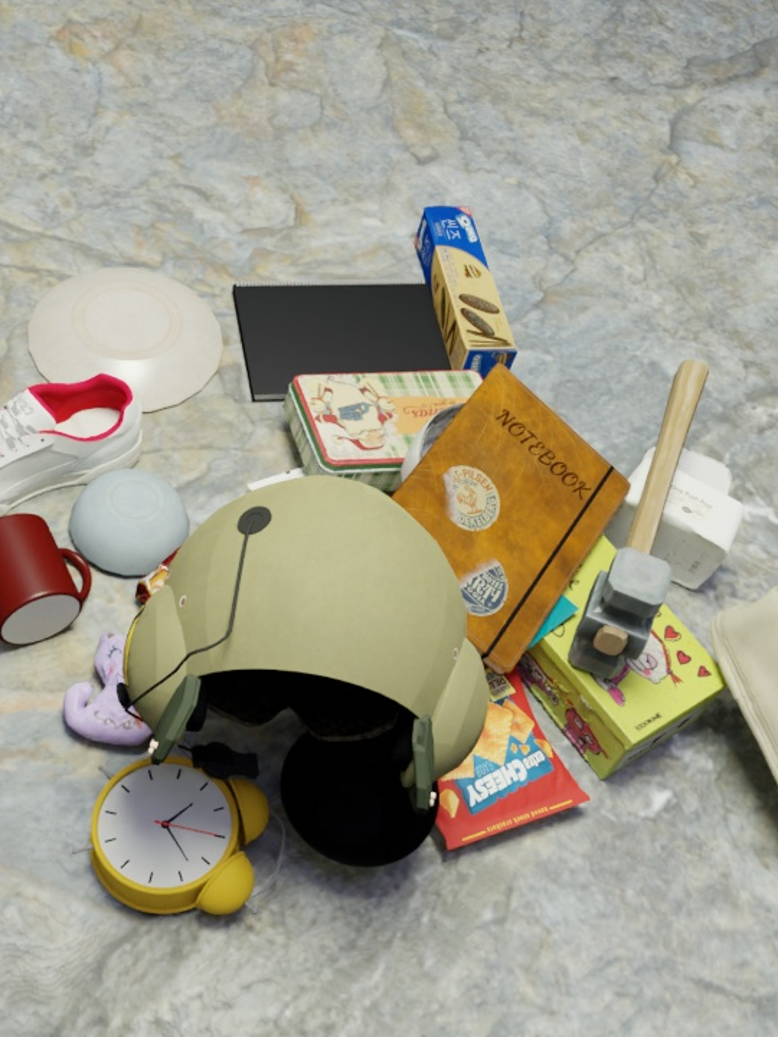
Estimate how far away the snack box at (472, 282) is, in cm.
137.0
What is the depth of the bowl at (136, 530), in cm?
115.5
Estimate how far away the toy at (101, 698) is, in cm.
106.6
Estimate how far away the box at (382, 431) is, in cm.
124.0
